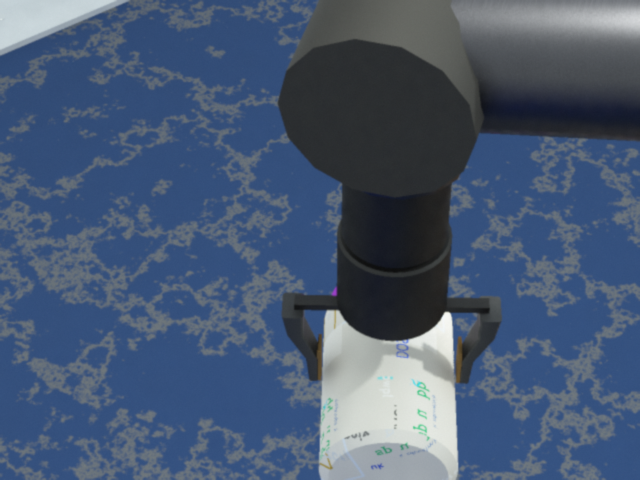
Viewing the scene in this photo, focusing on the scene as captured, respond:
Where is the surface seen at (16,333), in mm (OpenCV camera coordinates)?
(-443, 136, 2247)

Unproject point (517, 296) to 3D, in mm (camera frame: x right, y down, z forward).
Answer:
(293, 84, 2284)

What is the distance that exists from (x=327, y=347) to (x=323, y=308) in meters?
0.070

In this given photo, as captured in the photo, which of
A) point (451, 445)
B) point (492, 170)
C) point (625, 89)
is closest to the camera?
point (625, 89)

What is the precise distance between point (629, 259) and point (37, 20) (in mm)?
1134

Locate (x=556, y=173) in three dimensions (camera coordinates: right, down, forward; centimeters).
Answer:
(37.9, -10.6, 246.6)

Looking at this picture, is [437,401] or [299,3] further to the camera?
[299,3]

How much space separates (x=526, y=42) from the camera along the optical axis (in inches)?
29.90

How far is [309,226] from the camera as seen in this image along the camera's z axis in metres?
2.391

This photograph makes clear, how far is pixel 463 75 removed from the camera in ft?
2.498

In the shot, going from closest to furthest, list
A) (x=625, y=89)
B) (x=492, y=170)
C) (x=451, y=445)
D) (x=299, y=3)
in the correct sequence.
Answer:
(x=625, y=89) < (x=451, y=445) < (x=492, y=170) < (x=299, y=3)

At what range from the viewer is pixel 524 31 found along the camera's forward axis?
761mm

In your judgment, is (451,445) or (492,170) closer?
(451,445)

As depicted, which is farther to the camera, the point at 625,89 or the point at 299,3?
the point at 299,3

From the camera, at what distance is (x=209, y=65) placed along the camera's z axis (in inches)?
104.91

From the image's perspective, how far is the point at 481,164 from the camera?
2483 millimetres

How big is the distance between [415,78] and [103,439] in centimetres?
144.3

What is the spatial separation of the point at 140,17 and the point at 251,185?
48.5 centimetres

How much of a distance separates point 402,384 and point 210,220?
1452mm

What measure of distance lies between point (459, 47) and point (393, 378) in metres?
0.280

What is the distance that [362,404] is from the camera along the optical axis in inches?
38.03

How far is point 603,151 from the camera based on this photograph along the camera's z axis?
2.500 metres

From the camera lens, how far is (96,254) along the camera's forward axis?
7.728 ft
